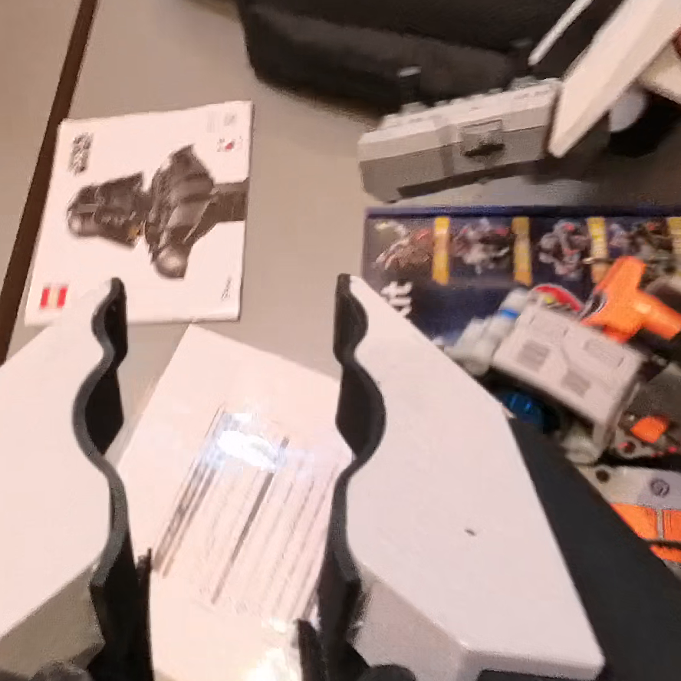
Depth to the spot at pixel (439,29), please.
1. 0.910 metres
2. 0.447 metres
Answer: 2.
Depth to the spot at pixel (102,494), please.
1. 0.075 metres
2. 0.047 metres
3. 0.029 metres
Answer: 1.
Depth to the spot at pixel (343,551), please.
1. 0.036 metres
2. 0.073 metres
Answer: 2.
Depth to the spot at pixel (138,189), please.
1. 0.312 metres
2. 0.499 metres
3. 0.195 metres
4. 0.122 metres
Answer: 2.
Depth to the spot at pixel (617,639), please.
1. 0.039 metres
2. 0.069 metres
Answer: 2.
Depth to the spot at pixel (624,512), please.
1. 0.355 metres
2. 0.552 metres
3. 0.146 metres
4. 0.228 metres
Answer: 4.
